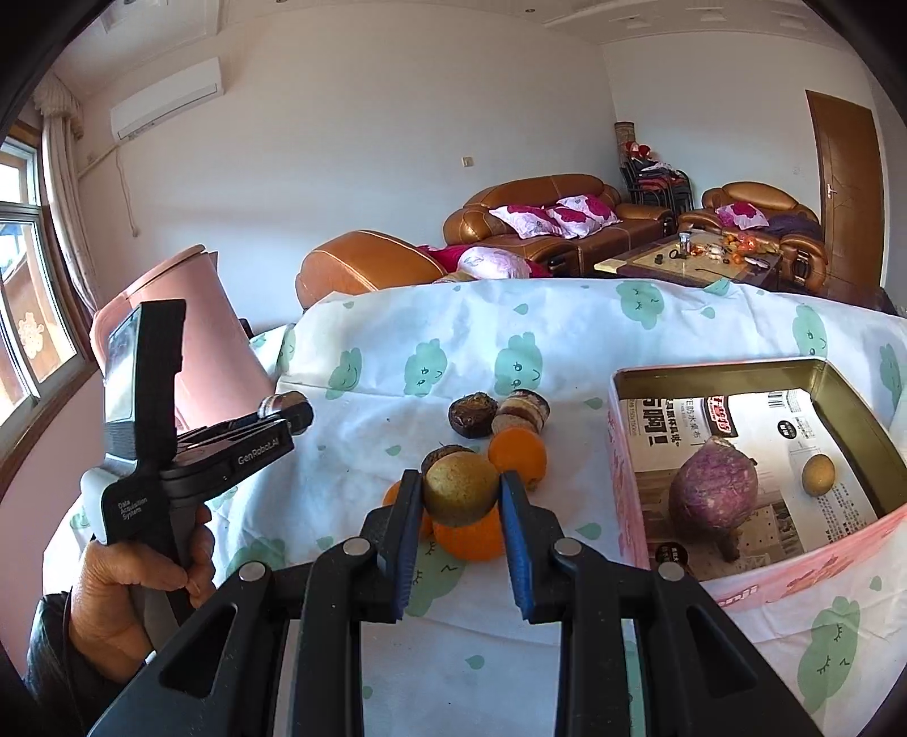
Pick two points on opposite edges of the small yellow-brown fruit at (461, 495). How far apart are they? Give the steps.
Real span ~ 2.5 cm
Opposite edges: (461, 452), (461, 526)
Apparent span = 526 - 452 = 74 px
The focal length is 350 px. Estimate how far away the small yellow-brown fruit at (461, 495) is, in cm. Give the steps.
Depth = focal length * real span / apparent span = 350 * 2.5 / 74 = 11.8 cm
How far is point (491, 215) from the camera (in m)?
2.308
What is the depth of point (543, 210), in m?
2.308
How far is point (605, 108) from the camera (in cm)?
292.0
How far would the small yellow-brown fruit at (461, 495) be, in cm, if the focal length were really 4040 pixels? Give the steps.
Depth = focal length * real span / apparent span = 4040 * 2.5 / 74 = 136.5 cm
